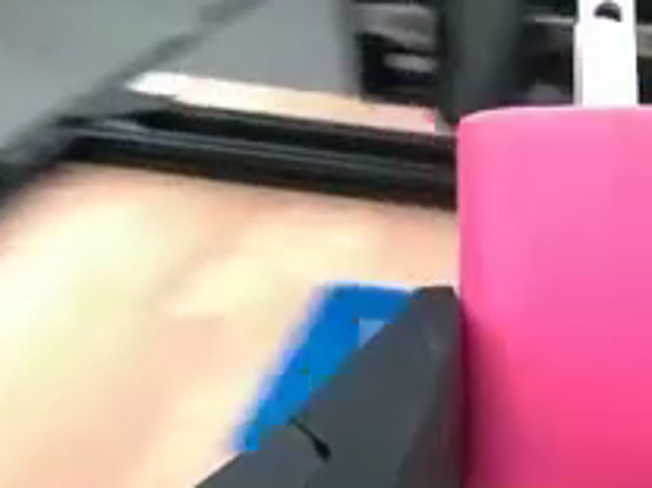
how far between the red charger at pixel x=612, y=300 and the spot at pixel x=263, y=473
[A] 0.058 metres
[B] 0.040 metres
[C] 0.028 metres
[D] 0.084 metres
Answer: B
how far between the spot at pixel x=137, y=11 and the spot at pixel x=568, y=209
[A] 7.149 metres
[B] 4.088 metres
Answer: B
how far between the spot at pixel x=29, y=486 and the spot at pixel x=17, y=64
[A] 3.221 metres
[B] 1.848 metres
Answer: A
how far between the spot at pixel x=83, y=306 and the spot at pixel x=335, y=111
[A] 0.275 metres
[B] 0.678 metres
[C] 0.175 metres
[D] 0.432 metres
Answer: A
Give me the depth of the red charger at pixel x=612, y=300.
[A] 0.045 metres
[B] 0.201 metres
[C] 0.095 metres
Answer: C
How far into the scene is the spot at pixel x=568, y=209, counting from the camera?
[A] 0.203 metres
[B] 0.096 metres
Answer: B
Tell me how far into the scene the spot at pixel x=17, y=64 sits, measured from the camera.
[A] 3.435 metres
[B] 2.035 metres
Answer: A
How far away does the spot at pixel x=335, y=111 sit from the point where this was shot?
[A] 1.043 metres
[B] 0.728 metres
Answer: B
